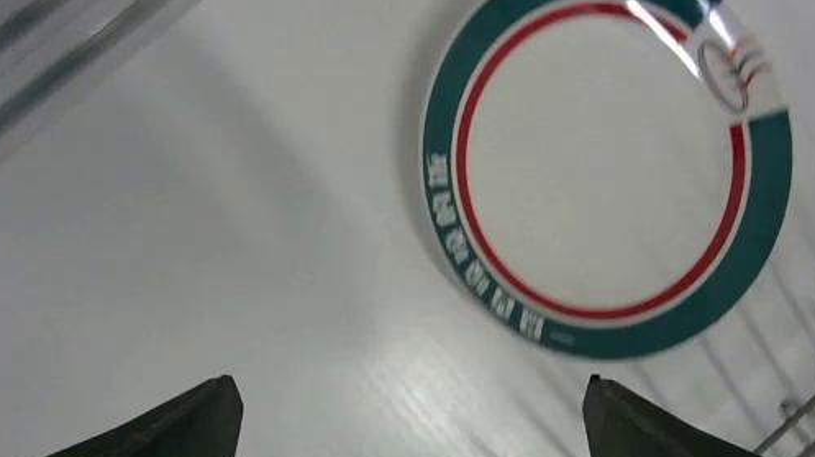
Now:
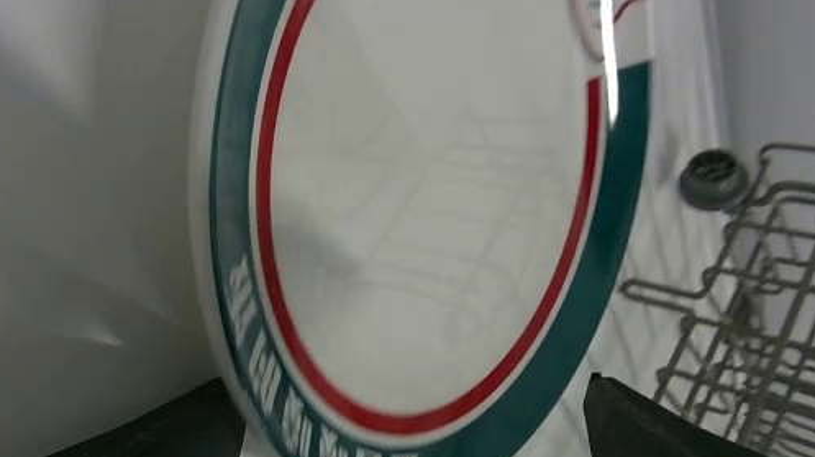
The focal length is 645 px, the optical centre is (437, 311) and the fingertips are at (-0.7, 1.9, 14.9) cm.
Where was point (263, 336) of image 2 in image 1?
[447, 195]
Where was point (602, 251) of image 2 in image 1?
[757, 248]
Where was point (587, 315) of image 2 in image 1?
[730, 291]
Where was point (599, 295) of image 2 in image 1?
[745, 279]
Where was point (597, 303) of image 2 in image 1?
[741, 285]
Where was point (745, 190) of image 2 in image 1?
out of view
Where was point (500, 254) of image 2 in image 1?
[646, 233]
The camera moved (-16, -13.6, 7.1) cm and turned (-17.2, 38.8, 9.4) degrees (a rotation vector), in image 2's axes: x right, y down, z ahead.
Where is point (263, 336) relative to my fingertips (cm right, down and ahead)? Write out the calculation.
In image 1: (447, 195)
Lens distortion: small
Corrected for the turn = (447, 195) rotated by (17.2, -38.8, -9.4) degrees = (-157, -57)
Parallax in x = -157 - 263 = -420 px
Pixels from centre = -157 - 437 = -594 px
Depth = (focal length × move right - pixels from centre × move ahead) / parallax = (645 × (-16) - (-594) × 7.1) / (-420) = (-10320 - (-4217.4)) / (-420) = -6102.6 / (-420) = 14.5 cm
Right of the camera = (x - centre x) × depth / focal length = (263 - 437) × 14.5 / 645 = -3.9 cm
Down from the camera = (y - centre y) × depth / focal length = (336 - 311) × 14.5 / 645 = 0.6 cm
From the fingertips = (right, down, depth) - fingertips = (-3.9, 0.6, 14.5) - (-0.7, 1.9, 14.9) = (-3.2, -1.3, -0.4) cm
Is that point where the fingertips would close? maybe
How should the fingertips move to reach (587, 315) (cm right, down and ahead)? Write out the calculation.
In image 1: (730, 291)
Lens distortion: small
Corrected for the turn = (730, 291) rotated by (17.2, -38.8, -9.4) degrees = (249, 78)
Parallax in x = 249 - 587 = -338 px
Pixels from centre = 249 - 437 = -188 px
Depth = (focal length × move right - pixels from centre × move ahead) / parallax = (645 × (-16) - (-188) × 7.1) / (-338) = (-10320 - (-1334.8)) / (-338) = -8985.2 / (-338) = 26.6 cm
Right of the camera = (x - centre x) × depth / focal length = (587 - 437) × 26.6 / 645 = 6.2 cm
Down from the camera = (y - centre y) × depth / focal length = (315 - 311) × 26.6 / 645 = 0.2 cm
From the fingertips = (right, down, depth) - fingertips = (6.2, 0.2, 26.6) - (-0.7, 1.9, 14.9) = (6.9, -1.7, 11.7) cm
Is that point where the fingertips would close? no
